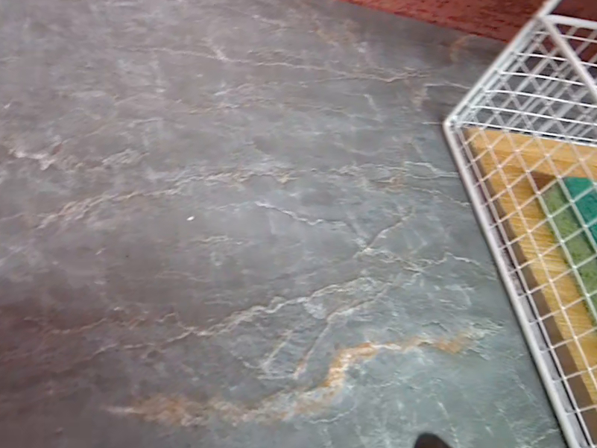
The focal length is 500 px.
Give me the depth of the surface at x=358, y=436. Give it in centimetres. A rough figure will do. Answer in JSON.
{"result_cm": 22}
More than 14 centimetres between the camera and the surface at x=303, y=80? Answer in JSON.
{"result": true}
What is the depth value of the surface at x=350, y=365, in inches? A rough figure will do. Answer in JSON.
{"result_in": 9}
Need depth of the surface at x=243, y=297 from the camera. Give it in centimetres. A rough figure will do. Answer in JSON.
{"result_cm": 23}
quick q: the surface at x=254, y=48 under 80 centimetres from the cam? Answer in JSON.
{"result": true}
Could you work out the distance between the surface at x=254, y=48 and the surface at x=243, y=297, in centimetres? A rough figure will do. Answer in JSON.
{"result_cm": 17}
